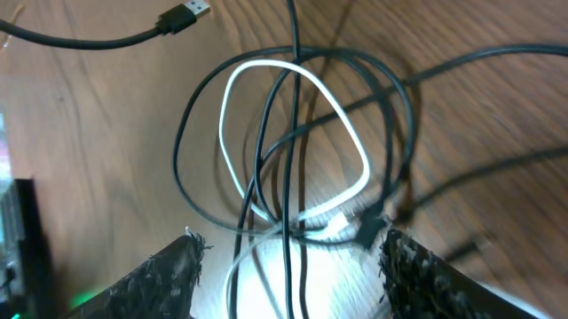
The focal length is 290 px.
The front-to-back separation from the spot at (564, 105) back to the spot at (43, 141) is 30 cm.
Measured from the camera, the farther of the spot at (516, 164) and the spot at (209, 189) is the spot at (209, 189).
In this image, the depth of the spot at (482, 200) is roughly 15 cm.
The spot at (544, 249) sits 14 cm from the camera.
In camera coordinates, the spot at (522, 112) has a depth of 15 cm.
